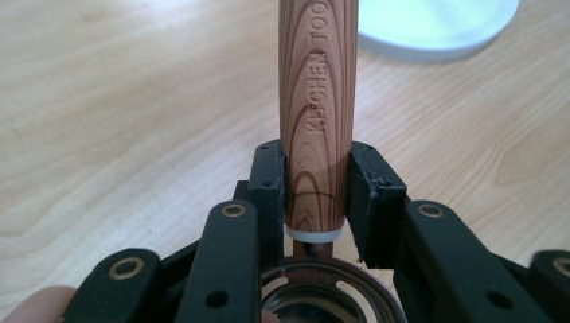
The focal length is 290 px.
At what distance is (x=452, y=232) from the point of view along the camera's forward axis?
66 millimetres

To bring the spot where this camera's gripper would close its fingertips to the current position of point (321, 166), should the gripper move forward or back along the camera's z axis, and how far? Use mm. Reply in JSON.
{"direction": "back", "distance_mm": 18}

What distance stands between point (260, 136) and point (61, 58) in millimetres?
125

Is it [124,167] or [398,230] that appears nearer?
[398,230]

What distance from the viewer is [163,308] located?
0.062 metres

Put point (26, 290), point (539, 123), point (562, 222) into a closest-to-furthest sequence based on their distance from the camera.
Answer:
point (26, 290)
point (562, 222)
point (539, 123)

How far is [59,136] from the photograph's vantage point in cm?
15.4

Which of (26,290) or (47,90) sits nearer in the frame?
(26,290)

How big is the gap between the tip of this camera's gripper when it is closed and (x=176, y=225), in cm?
7.6

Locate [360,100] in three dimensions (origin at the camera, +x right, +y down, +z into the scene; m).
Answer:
(0.049, -0.039, 0.187)

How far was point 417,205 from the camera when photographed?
76 mm

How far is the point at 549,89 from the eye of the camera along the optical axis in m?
0.215

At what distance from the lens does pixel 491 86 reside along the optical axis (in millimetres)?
208

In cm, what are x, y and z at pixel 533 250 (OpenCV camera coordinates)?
(14.5, 5.2, 16.9)

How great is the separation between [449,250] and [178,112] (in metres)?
0.151

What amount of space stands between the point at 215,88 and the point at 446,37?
0.537 feet

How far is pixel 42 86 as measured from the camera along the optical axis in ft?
0.531

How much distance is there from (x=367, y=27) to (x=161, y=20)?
135 millimetres

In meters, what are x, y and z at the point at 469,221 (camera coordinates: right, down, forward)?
(0.108, 0.035, 0.170)

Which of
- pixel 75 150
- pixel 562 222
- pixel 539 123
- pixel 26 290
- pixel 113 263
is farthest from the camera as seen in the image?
pixel 539 123

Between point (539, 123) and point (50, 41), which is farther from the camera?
point (539, 123)

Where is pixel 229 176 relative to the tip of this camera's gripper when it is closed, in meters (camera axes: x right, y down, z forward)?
(-0.040, 0.001, 0.044)

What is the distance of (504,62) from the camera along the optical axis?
21.8 cm

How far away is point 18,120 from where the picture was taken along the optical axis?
15.4 cm

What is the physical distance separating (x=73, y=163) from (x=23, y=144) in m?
0.028

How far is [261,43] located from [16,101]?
0.142m

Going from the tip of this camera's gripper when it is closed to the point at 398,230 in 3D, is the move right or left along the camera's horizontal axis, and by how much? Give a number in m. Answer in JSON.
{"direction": "right", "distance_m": 0.022}
